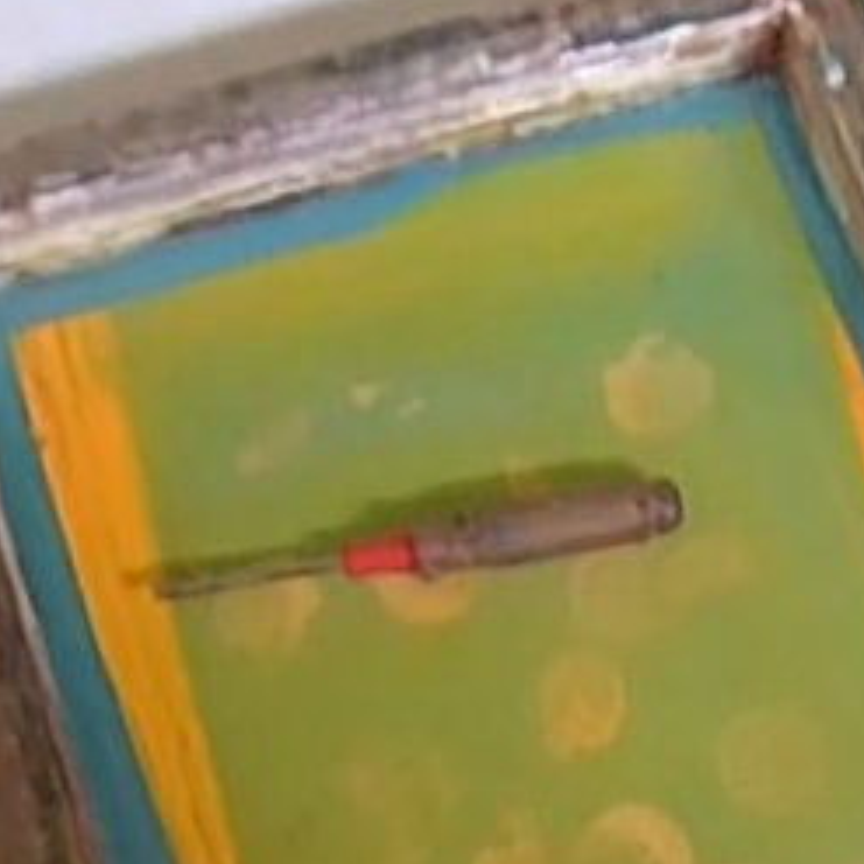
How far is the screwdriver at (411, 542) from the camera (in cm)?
64.2
